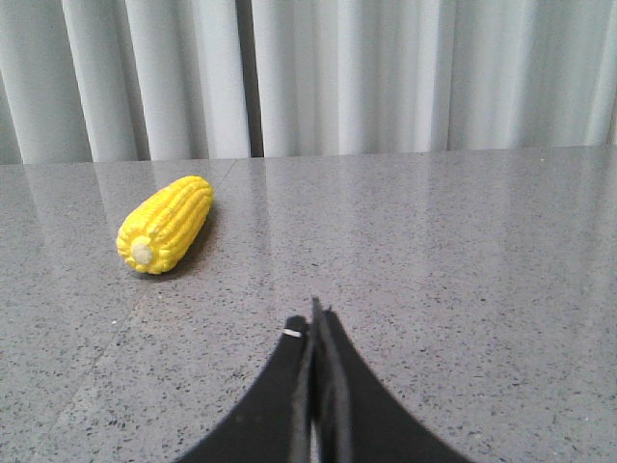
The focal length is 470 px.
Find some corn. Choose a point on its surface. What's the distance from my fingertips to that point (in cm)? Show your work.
Where the fingertips would meet: pixel (317, 350), depth: about 11.7 cm
Corn: pixel (167, 223), depth: about 36.0 cm
Forward = object depth - fingertip depth = 36.0 - 11.7 = 24.3 cm
Right of the fingertips: about -10.8 cm
Down from the fingertips: about -3.0 cm
Total distance = sqrt(forward^2 + right^2 + down^2) = sqrt(24.3^2 + (-10.8)^2 + (-3.0)^2) = 26.8 cm
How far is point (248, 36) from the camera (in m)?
0.671
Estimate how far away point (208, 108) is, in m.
0.706
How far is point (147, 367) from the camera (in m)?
0.266
